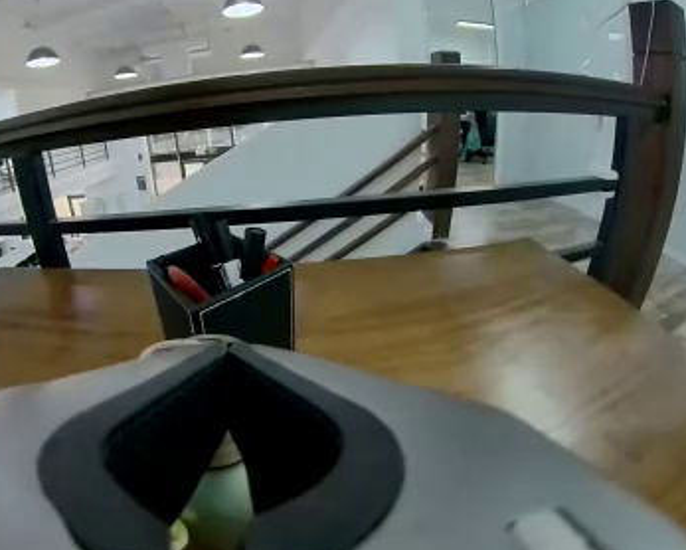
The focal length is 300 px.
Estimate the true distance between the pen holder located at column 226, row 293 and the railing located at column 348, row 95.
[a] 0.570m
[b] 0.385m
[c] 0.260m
b
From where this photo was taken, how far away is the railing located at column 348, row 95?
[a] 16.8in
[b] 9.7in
a
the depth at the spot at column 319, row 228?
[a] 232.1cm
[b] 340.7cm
a
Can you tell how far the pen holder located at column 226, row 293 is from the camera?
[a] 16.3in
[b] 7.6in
b
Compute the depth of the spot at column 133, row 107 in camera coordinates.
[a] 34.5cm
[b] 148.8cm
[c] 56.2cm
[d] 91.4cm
a
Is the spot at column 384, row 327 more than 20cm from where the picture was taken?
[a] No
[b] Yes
b
